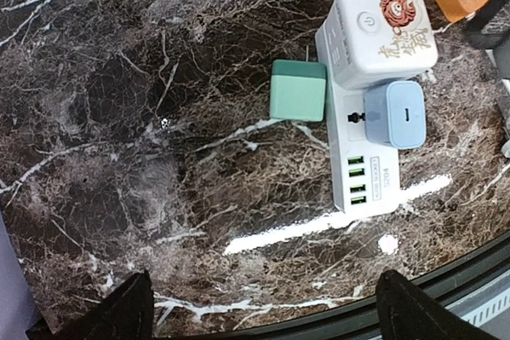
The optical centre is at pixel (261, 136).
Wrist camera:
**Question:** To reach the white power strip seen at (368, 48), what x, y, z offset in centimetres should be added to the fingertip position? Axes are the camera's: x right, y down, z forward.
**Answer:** 5.6, -10.3, 5.7

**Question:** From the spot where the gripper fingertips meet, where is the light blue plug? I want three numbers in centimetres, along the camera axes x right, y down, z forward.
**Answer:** 7.9, -7.3, 7.5

